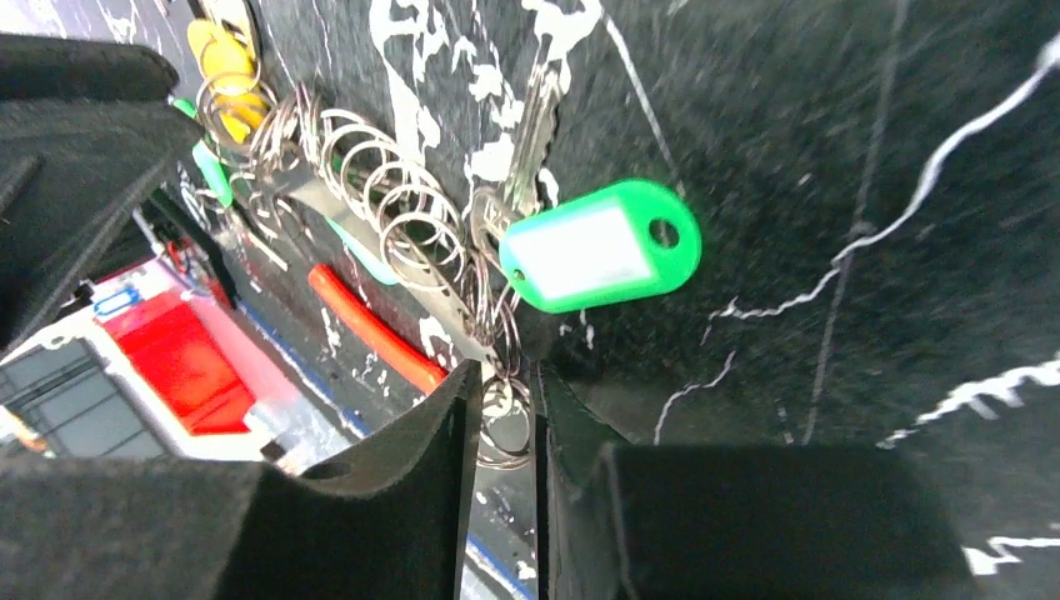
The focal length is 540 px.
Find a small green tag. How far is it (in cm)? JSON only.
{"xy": [609, 250], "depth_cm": 10.3}
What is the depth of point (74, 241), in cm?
14.0
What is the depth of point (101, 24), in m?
0.249
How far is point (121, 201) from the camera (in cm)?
14.0
